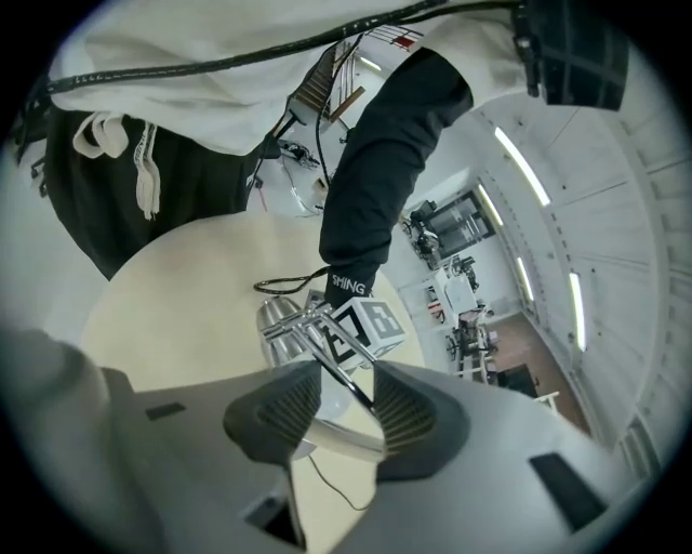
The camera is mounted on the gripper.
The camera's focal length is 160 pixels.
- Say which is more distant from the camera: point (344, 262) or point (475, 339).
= point (475, 339)
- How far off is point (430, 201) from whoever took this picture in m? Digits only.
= 4.26
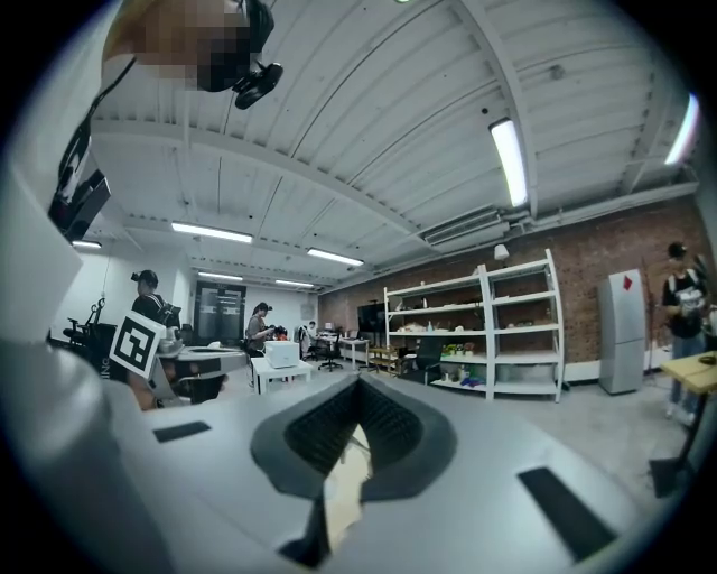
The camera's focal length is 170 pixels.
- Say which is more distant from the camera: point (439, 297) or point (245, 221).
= point (439, 297)
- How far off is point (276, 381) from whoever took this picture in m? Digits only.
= 3.00
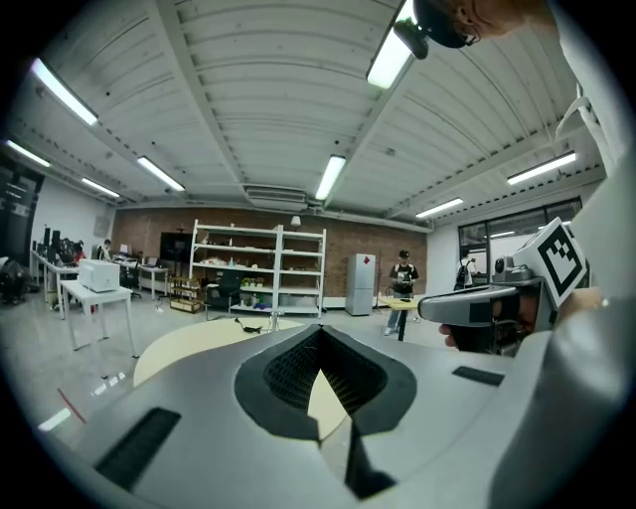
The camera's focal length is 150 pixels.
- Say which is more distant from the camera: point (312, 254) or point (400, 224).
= point (400, 224)
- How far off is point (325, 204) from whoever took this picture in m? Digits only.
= 3.59
